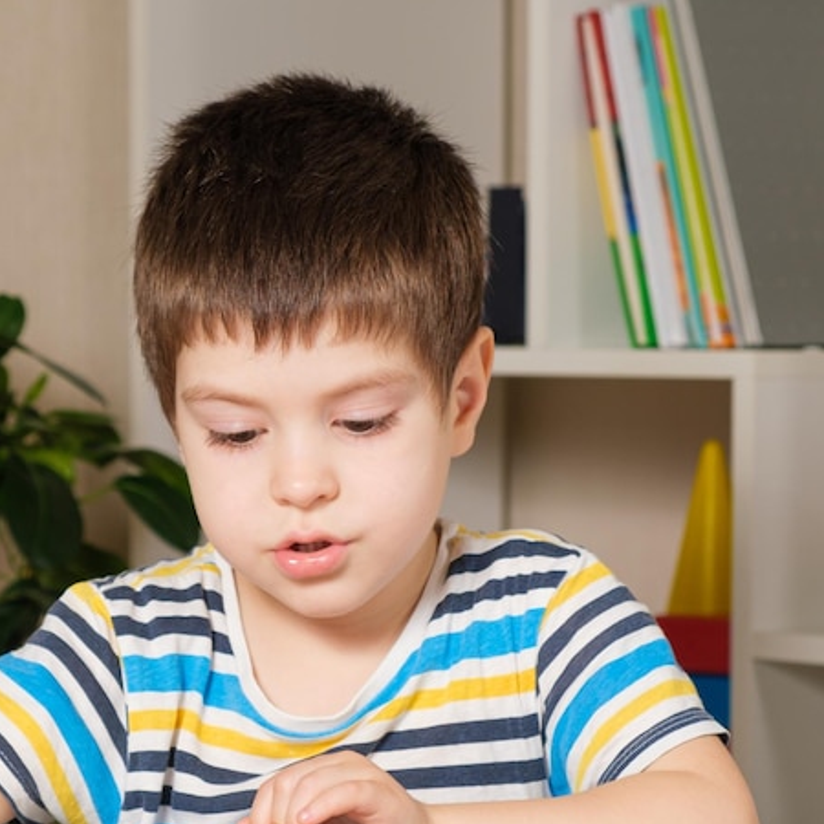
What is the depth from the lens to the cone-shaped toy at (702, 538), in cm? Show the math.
Opposite edges: (706, 441), (700, 616)
Physical span across the line of sight ≈ 11.1 cm
Apparent span = sqrt((706 - 700)^2 + (616 - 441)^2) = 175 px
Focal length ≈ 2740 px
Distance = focal length * physical span / apparent span = 2740 * 11.1 / 175 = 173.8 cm
